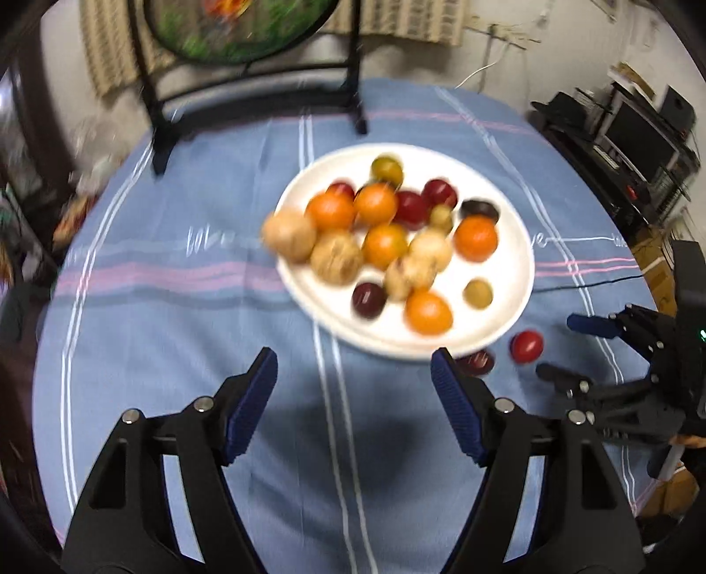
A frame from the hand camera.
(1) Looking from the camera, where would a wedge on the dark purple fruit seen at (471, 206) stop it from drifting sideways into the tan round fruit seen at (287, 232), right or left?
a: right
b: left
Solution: b
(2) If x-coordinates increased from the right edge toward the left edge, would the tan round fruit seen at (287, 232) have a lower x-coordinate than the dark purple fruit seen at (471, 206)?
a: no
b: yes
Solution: a
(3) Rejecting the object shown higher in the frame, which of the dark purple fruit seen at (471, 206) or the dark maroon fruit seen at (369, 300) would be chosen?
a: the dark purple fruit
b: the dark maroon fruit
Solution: b
